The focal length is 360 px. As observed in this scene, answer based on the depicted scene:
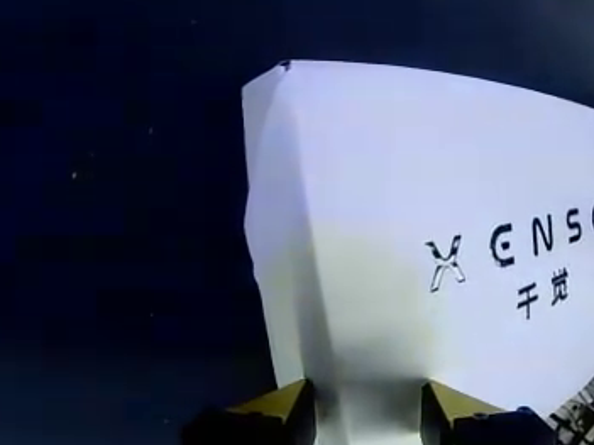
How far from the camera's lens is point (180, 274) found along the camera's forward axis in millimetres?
130

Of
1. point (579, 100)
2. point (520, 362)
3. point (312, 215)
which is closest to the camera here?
point (312, 215)

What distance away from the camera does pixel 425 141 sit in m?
0.097

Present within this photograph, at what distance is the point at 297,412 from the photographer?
0.085 meters

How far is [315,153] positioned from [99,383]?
0.130m

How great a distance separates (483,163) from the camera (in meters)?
0.105

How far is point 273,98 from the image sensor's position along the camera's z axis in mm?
92

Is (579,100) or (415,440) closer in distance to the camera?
(415,440)

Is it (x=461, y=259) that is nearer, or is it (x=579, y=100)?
(x=461, y=259)

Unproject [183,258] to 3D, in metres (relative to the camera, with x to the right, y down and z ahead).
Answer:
(-0.043, 0.012, 0.129)

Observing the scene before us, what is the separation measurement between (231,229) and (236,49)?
0.215 feet

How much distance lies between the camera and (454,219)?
0.101 m

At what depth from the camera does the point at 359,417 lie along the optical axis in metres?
0.093

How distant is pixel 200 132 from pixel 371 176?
0.064m

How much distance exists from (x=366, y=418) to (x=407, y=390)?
0.016m

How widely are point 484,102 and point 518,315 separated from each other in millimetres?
81

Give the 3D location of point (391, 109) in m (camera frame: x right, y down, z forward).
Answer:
(0.025, -0.032, 0.094)

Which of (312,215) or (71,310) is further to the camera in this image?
(71,310)

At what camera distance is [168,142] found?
0.385ft

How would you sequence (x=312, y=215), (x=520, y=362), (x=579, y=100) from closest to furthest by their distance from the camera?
1. (x=312, y=215)
2. (x=520, y=362)
3. (x=579, y=100)

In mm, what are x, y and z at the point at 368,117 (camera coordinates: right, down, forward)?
(18, -28, 92)

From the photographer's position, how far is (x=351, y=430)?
3.65 inches

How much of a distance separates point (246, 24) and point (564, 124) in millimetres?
139
